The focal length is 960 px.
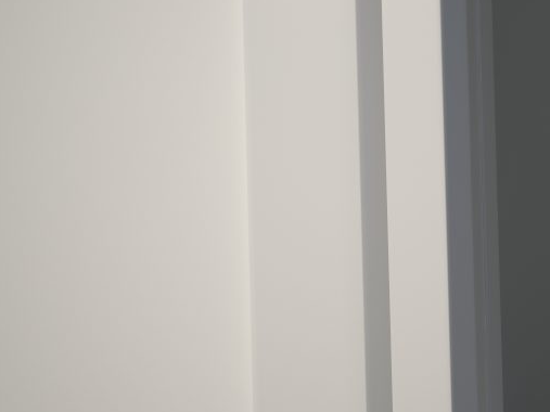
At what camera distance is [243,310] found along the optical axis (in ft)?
1.02

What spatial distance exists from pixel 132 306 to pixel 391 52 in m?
0.13

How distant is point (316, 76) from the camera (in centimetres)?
29

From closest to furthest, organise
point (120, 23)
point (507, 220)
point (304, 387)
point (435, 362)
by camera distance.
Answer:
point (435, 362) → point (304, 387) → point (120, 23) → point (507, 220)

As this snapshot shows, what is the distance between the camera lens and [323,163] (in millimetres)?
288

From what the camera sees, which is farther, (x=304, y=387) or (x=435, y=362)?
(x=304, y=387)

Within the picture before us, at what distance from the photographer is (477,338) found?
270 mm

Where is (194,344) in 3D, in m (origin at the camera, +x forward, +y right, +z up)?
(0.32, -0.03, -0.05)

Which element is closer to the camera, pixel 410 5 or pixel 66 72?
pixel 410 5

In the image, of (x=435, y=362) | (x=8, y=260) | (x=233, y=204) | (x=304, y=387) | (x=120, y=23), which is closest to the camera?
(x=435, y=362)

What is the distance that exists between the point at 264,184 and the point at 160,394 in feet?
0.28

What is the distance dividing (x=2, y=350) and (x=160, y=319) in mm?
80

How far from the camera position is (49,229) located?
0.36m

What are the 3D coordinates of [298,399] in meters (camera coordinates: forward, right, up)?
(0.29, 0.01, -0.06)

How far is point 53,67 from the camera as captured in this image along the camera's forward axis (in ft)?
1.18

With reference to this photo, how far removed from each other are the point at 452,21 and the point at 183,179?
0.11m

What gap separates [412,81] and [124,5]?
12 cm

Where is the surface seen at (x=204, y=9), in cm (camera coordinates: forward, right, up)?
(32, -2, 7)

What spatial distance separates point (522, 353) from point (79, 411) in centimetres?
33

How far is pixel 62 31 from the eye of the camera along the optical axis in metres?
0.36

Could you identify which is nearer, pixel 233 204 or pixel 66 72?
pixel 233 204

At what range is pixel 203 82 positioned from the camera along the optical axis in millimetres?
322

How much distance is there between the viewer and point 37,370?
0.36 m
